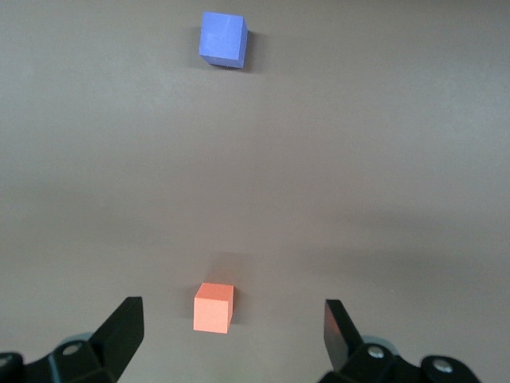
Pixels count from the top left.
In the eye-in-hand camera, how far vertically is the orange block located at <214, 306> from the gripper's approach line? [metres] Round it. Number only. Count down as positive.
0.18
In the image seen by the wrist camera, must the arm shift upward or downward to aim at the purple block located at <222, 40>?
up
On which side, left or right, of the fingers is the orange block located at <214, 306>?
left
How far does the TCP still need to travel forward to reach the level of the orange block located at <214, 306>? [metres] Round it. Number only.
0.35
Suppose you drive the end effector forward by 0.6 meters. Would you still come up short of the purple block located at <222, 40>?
no
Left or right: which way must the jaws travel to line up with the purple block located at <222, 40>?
left
